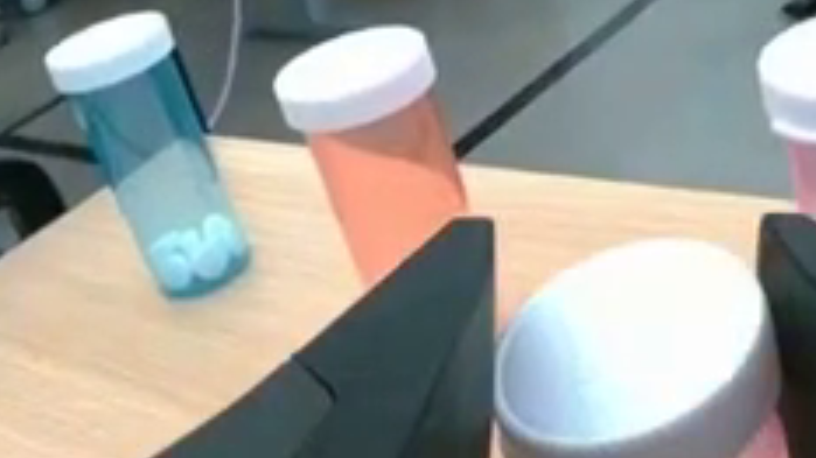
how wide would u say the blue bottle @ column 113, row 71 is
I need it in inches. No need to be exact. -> 1 inch
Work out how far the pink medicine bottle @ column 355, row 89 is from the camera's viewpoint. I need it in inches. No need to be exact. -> 7 inches
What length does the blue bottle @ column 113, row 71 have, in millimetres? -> 64 millimetres
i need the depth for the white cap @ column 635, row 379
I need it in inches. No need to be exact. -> 4 inches
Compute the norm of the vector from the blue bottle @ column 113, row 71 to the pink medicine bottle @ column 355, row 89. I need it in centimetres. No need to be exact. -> 8 centimetres
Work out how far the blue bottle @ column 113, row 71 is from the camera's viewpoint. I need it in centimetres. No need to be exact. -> 24 centimetres
